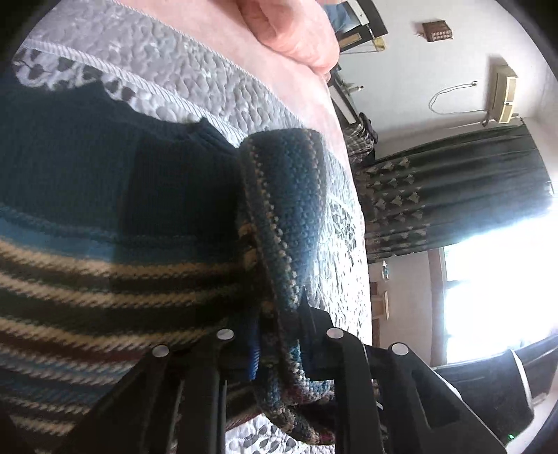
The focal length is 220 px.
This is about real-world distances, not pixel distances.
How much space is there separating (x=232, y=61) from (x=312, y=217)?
340mm

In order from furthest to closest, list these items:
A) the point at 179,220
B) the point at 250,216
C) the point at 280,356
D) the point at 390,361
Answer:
the point at 179,220, the point at 250,216, the point at 280,356, the point at 390,361

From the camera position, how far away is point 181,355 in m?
0.068

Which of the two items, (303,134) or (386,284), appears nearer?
(303,134)

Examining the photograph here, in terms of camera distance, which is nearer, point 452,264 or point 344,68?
point 344,68

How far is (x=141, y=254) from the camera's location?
0.114 m

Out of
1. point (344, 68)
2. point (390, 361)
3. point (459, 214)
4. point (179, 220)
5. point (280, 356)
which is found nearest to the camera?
point (390, 361)

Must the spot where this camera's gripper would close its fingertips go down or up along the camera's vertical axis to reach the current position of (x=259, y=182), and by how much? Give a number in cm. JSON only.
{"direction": "up", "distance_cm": 6.4}

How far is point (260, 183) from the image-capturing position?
111 mm

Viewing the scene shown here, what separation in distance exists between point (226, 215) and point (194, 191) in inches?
1.25

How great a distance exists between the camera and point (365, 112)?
173.7 cm

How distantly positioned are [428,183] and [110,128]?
8.019 ft

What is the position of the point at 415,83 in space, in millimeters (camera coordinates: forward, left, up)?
(1261, -1243, 1399)

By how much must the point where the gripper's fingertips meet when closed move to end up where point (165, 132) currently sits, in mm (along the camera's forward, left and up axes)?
(28, 104, 131)

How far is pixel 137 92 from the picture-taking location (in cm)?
13.9

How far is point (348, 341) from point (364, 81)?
6.652 ft

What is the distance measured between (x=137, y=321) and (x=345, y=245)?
1.496 ft

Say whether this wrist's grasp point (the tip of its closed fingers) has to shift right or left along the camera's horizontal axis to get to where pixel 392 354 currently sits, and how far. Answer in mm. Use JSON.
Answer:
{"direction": "right", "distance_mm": 42}

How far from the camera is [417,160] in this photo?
188.2cm

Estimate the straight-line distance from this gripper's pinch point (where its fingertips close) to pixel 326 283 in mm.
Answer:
258

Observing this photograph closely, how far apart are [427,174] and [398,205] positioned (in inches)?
19.41

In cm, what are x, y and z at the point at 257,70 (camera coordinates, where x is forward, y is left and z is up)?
(32.6, 4.3, 33.0)

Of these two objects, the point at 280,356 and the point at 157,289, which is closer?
the point at 280,356

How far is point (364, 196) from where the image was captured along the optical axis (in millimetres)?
2228

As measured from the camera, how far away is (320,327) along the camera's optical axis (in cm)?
8.4

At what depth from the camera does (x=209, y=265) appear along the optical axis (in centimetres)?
14.8

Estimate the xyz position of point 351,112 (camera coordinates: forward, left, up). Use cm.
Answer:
(138.1, -56.3, 96.8)
